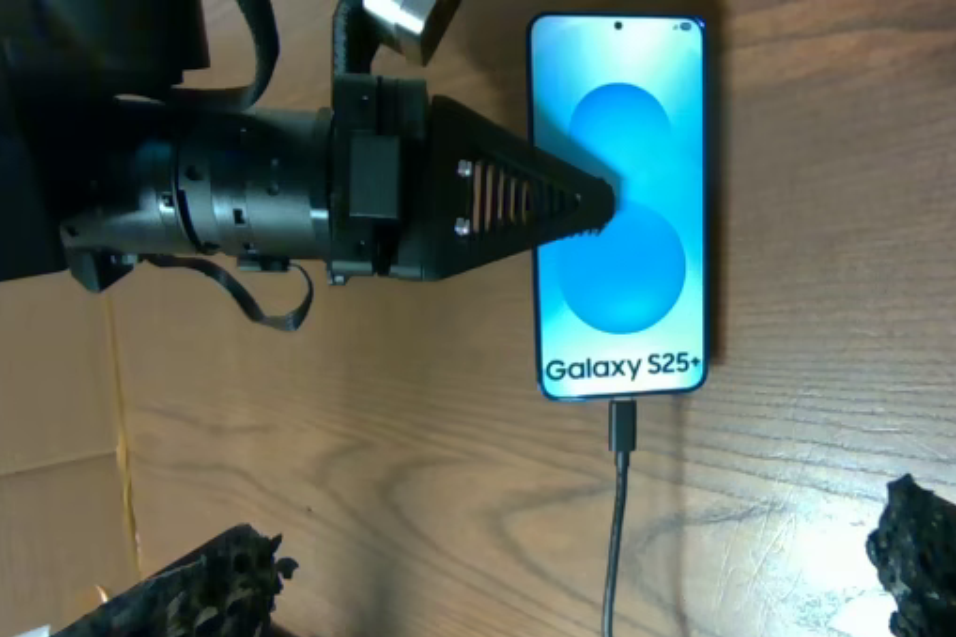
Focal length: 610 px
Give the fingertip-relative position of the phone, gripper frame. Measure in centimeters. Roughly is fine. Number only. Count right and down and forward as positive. +3, -7, +20
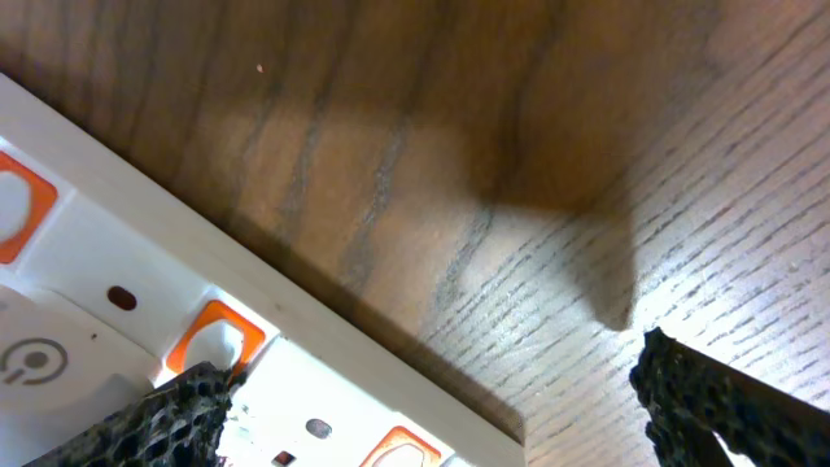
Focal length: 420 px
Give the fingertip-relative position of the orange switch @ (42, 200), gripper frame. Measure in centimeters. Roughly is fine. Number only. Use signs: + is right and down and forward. -8, -4, +1
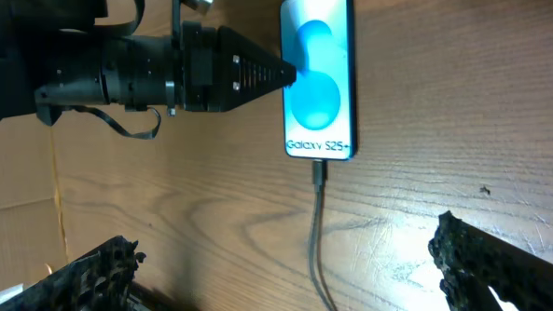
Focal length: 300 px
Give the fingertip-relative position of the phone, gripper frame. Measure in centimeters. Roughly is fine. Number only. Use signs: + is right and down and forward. +4, -6, +23
